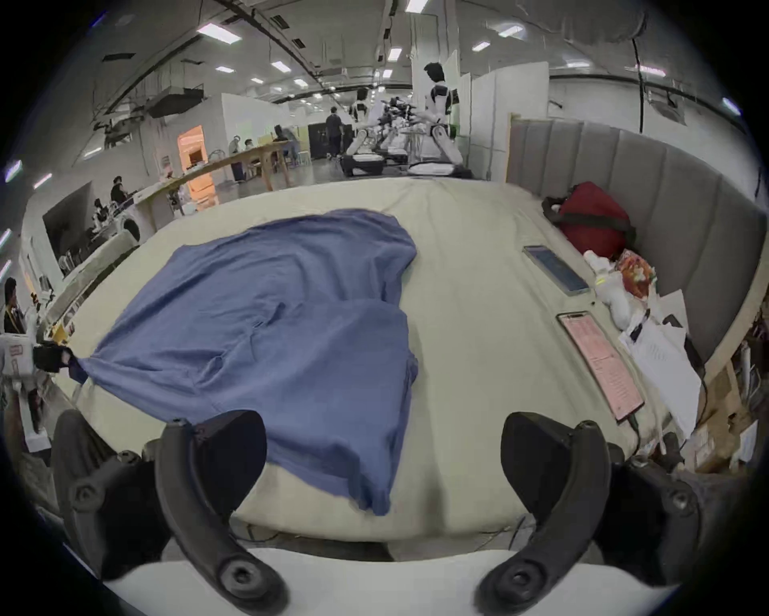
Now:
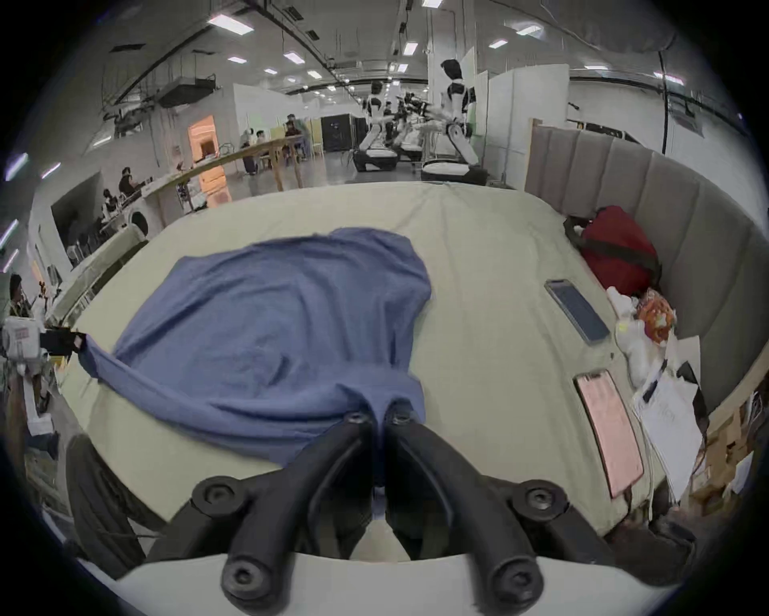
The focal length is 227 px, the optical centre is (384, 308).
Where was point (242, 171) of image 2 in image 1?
[231, 180]
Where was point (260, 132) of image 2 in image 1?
[248, 141]
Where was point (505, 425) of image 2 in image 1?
[495, 352]
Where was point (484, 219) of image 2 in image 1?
[466, 203]
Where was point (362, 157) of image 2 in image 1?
[349, 162]
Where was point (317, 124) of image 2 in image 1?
[304, 131]
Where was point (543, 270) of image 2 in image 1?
[521, 239]
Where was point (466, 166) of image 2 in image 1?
[451, 166]
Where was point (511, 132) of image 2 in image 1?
[494, 131]
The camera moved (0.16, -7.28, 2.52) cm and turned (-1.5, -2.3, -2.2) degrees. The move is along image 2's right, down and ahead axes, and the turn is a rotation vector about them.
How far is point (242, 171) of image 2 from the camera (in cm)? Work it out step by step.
Match in image 1: (231, 180)
Lens distortion: too large to triangulate
Estimated depth ≈ 494.9 cm
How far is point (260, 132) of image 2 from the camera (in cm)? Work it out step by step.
Match in image 1: (248, 141)
Lens distortion: too large to triangulate
Estimated depth ≈ 438.0 cm
